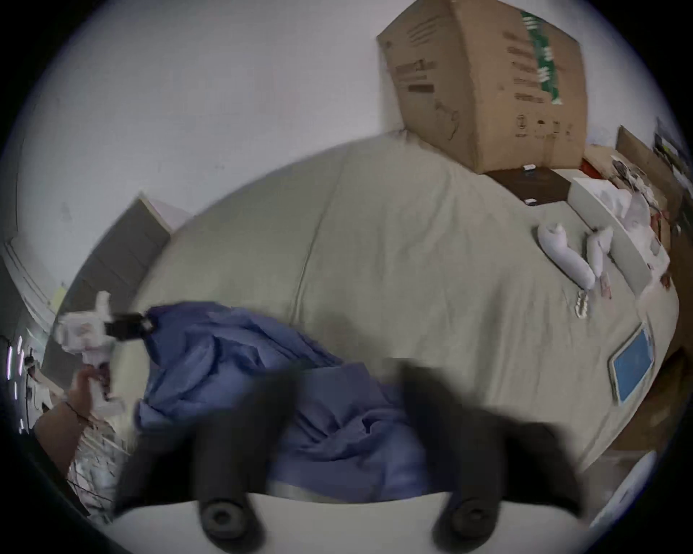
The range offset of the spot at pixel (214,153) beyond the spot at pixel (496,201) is 17 inches.
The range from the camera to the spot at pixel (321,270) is 13 inches.
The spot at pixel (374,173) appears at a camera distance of 20 inches.
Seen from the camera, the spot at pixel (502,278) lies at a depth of 9 inches.
